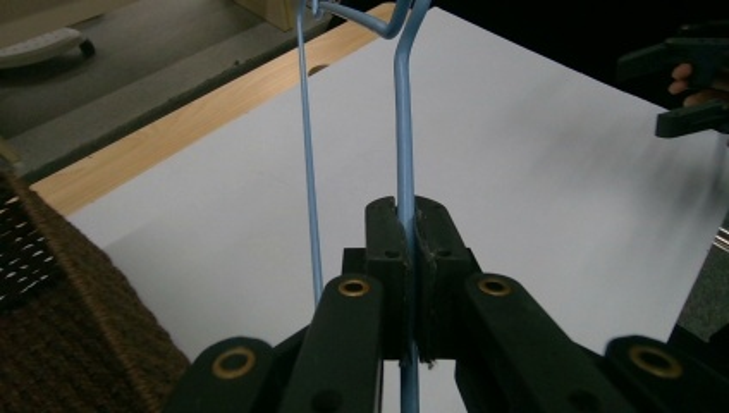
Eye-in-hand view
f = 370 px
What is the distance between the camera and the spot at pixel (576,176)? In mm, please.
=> It's roughly 425 millimetres from the lens.
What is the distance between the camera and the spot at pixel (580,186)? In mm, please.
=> It's roughly 416 millimetres from the lens.
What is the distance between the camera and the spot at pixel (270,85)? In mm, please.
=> It's roughly 538 millimetres from the lens.
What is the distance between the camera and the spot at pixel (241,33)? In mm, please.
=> It's roughly 1664 millimetres from the lens.
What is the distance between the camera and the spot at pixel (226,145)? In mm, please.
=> It's roughly 444 millimetres from the lens.
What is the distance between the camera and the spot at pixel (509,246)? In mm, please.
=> It's roughly 371 millimetres from the lens.
